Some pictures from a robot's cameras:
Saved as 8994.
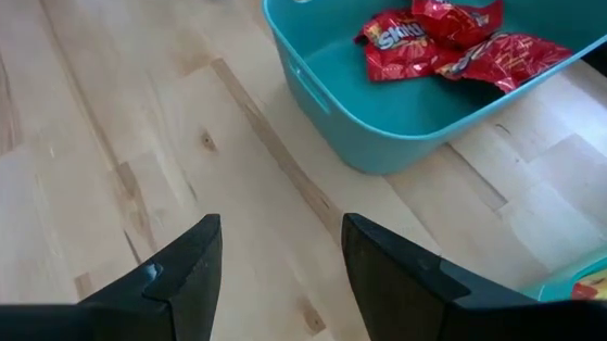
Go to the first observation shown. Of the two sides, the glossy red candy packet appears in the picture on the right.
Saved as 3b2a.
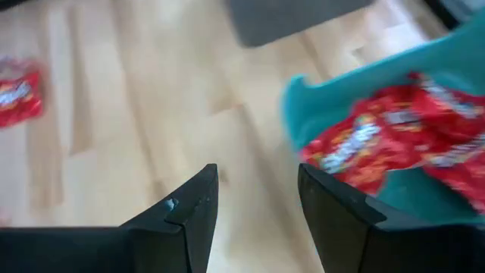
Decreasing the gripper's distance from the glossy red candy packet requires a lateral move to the left.
